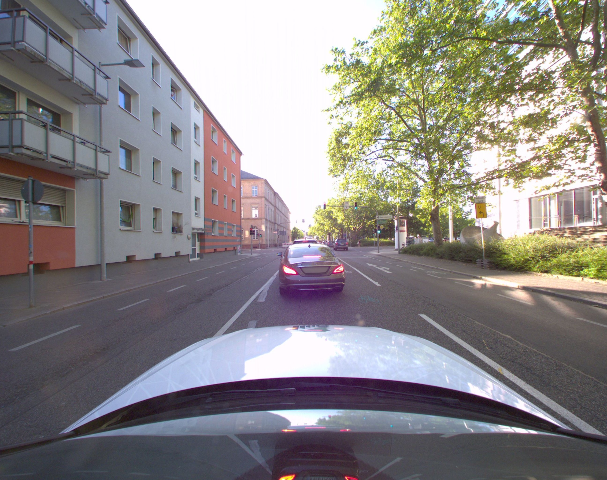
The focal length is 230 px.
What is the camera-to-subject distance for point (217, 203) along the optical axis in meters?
20.9

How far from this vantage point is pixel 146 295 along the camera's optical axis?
6.87 m

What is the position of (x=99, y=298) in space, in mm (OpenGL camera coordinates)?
(-6140, -1732, -6696)

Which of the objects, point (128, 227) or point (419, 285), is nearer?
point (419, 285)

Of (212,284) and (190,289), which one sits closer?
(190,289)

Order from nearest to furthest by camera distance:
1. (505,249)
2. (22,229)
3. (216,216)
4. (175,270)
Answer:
(22,229) < (505,249) < (175,270) < (216,216)

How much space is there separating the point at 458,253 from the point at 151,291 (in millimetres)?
15425

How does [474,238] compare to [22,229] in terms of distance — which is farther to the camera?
[474,238]

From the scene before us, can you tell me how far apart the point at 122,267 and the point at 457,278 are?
14711mm

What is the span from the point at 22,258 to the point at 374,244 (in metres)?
45.3

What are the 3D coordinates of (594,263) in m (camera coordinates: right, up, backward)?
(8.95, -0.77, -7.09)

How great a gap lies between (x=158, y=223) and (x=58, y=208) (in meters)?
4.89

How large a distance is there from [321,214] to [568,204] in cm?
5324

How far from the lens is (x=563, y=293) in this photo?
6.18m

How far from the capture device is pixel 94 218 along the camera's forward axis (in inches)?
354

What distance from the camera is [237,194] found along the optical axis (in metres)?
26.5

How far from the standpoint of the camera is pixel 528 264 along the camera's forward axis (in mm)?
9081

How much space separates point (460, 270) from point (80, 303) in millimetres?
14156

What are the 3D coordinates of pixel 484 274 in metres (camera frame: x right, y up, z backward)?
(7.35, -1.45, -9.44)

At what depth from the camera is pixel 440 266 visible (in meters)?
12.3

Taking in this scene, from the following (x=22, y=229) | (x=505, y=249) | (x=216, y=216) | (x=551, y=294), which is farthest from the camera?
(x=216, y=216)

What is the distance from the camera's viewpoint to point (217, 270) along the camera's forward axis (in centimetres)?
1283

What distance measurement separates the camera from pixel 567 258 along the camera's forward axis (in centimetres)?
794
